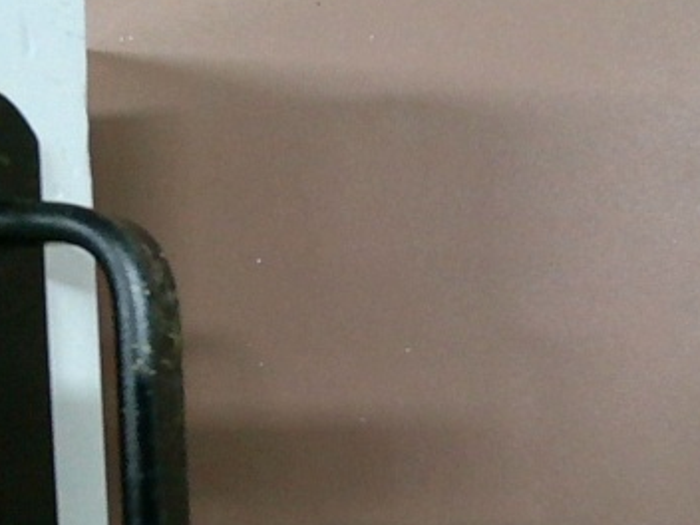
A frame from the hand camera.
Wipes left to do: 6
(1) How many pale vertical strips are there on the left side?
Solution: Just one.
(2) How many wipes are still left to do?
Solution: There are 6 wipes left to do.
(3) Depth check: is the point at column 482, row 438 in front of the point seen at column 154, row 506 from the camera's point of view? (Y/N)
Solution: N
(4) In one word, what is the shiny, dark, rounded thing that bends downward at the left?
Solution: Bar
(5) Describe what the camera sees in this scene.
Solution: A plain brownish surface with soft shadows and a few tiny pale specks fills most of the view. On the left are a curved, scuffed black bar, a dark flat shape and a pale vertical strip.
